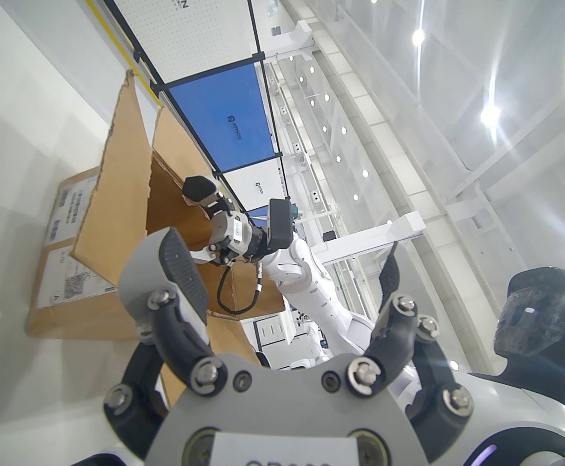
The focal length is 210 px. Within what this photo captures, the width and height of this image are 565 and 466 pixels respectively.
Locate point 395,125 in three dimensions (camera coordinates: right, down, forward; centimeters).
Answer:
(256.0, -258.2, 495.5)

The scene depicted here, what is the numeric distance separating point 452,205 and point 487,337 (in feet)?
8.908

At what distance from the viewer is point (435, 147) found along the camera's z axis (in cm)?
424.3

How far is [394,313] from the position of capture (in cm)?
7.7

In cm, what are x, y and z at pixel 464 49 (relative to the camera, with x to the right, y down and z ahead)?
(276.2, -288.6, 295.1)

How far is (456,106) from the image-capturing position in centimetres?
354.6

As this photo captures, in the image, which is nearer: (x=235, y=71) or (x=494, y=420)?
(x=494, y=420)

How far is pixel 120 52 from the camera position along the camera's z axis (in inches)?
62.24

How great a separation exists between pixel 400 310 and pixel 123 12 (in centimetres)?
262.0

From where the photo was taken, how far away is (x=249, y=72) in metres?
2.166

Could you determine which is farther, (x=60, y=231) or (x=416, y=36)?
(x=416, y=36)

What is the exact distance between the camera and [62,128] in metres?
0.332

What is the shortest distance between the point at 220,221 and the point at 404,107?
5692 mm

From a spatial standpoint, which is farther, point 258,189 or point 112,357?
point 258,189

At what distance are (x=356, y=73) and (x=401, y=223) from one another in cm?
404.5

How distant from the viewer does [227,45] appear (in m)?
1.896

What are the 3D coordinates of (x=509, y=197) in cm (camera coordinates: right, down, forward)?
(375.2, -60.4, 331.6)

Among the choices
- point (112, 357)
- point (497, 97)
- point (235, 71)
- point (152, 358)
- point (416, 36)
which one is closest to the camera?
point (152, 358)

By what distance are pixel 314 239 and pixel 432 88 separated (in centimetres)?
450.7

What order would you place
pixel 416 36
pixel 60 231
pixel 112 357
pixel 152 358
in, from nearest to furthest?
pixel 152 358, pixel 60 231, pixel 112 357, pixel 416 36

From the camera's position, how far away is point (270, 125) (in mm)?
2869

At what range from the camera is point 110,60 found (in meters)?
1.451

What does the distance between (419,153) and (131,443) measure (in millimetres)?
5782
